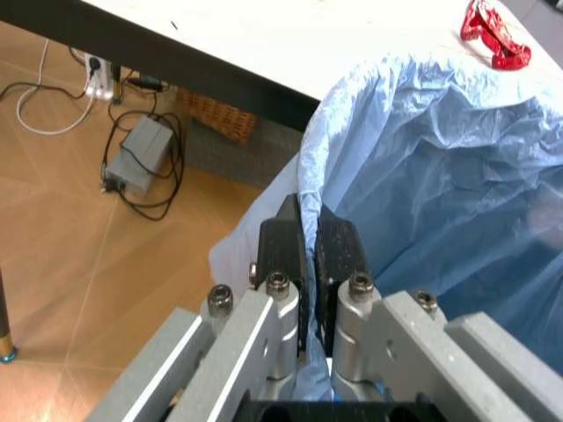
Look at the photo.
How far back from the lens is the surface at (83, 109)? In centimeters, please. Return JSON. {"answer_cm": 104}
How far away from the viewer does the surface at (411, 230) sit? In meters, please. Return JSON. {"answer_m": 0.22}
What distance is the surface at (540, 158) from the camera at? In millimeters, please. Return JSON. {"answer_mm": 168}
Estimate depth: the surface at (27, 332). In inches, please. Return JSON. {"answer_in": 27}
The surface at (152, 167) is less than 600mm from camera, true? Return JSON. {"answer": false}
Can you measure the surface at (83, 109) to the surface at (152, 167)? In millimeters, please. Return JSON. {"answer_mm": 335}
